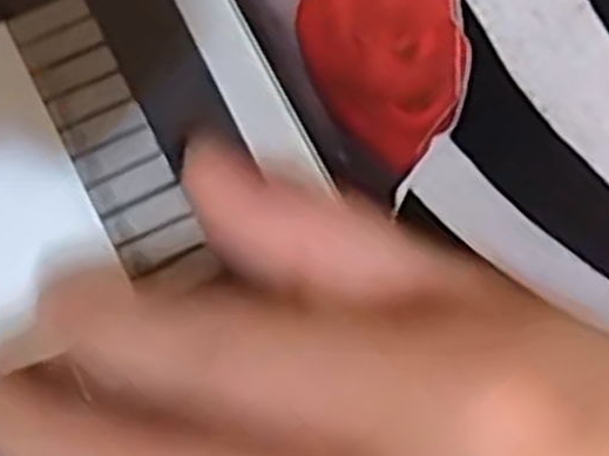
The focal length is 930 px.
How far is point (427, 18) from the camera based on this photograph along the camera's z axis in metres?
0.20

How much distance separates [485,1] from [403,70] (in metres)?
0.02

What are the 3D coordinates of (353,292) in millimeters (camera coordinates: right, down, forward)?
(9, 12, 171)

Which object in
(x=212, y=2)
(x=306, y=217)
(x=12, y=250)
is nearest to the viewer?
(x=306, y=217)

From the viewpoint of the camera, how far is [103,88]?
0.22 m

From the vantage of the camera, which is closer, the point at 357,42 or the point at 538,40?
the point at 538,40

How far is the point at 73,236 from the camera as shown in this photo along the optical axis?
20.9cm

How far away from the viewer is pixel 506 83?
0.635 feet

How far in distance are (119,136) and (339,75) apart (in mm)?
53

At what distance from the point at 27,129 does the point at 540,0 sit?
0.12 meters

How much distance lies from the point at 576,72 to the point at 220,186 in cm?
7.0

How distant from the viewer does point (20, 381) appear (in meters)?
0.15

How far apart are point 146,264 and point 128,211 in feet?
0.04

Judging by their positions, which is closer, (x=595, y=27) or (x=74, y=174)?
(x=595, y=27)

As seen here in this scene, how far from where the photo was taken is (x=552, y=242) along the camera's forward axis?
208mm

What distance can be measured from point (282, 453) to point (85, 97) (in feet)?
0.37

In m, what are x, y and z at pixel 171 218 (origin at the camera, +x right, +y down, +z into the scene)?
(-0.030, -0.002, 0.213)

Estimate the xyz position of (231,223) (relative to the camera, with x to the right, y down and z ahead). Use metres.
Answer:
(-0.014, -0.001, 0.176)

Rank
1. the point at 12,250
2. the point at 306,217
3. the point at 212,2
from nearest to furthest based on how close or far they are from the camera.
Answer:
the point at 306,217
the point at 12,250
the point at 212,2

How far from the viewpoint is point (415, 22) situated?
0.20m

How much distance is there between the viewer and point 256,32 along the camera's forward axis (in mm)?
236

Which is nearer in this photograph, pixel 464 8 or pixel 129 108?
pixel 464 8

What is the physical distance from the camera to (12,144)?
0.21 m
